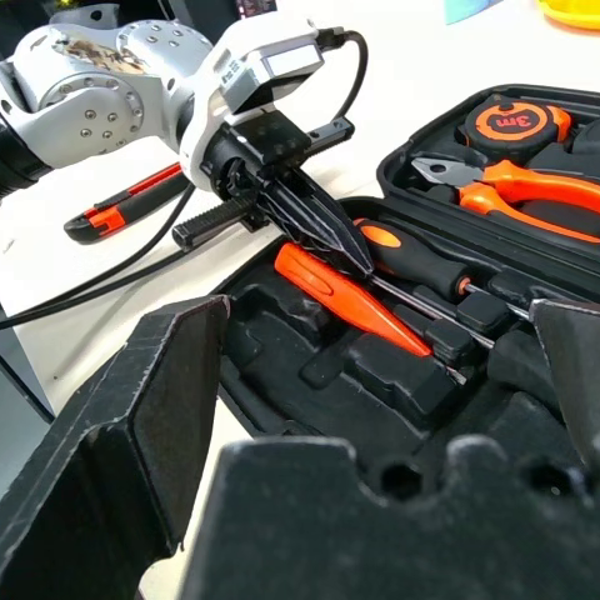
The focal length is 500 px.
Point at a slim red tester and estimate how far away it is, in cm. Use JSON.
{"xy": [354, 308], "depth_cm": 24.2}
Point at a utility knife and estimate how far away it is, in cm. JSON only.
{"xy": [115, 215], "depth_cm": 39.9}
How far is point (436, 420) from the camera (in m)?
0.202
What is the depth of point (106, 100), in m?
0.254
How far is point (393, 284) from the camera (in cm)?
25.6
